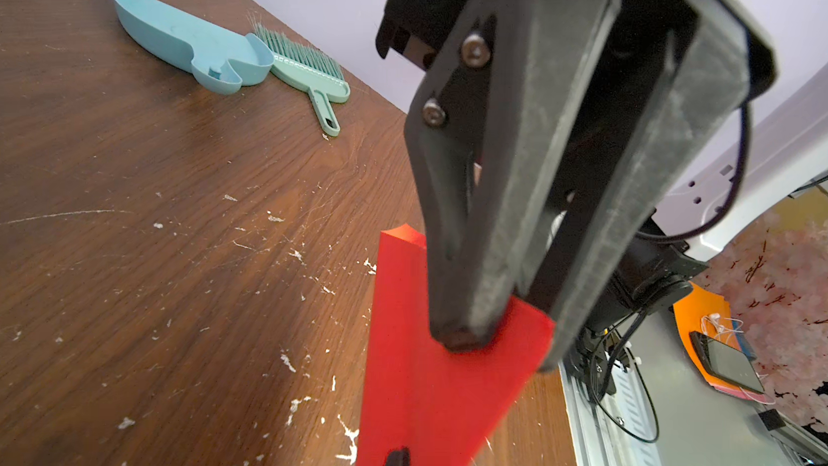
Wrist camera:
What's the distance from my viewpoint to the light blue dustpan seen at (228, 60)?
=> 12.7 inches
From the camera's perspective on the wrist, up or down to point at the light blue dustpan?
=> up
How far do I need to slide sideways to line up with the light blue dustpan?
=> left: 6.6 inches
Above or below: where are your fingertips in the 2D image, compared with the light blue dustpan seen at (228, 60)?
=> below
